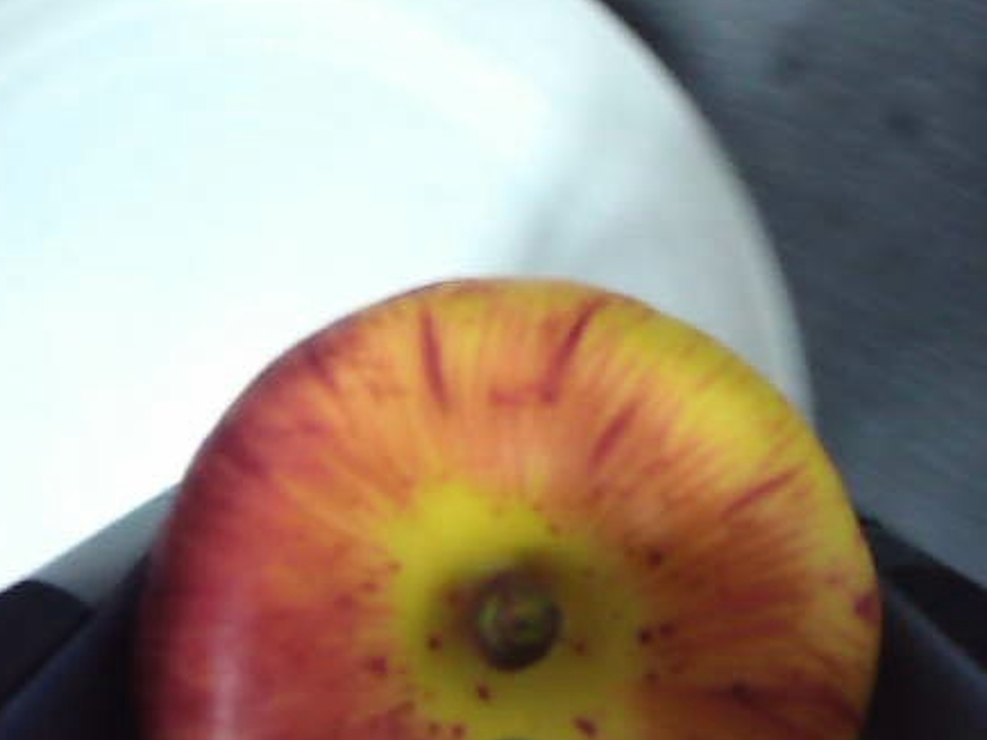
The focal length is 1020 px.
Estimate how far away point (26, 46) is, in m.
0.201
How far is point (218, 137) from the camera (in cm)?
20.6
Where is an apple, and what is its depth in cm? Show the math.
Position in the image: (507, 514)
Endpoints: (153, 558), (867, 558)
Size in the image = 867 − 153 = 714 px
True size ≈ 6.4 cm
Distance from the camera = focal length × true size ÷ size in the image = 1020 × 6.4 ÷ 714 = 9.1 cm
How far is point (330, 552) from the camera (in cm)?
8.4
